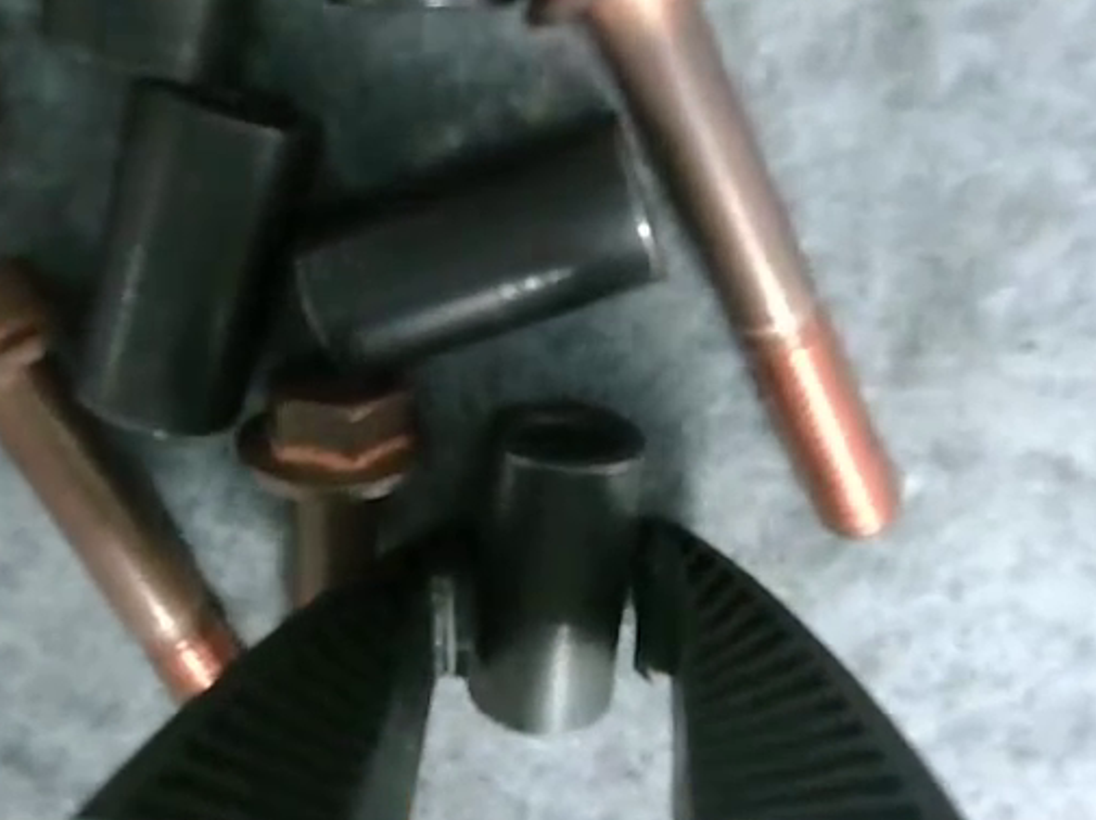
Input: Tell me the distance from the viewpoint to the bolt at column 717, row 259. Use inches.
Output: About 4.5 in from the camera.
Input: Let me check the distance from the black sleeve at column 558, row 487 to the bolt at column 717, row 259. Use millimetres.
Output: roughly 33 mm
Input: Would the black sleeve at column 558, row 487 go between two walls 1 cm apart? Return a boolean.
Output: False
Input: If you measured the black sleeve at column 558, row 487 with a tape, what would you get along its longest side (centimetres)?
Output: around 4.2 cm
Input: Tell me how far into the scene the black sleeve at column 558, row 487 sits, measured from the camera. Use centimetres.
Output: Somewhere near 11.3 cm.
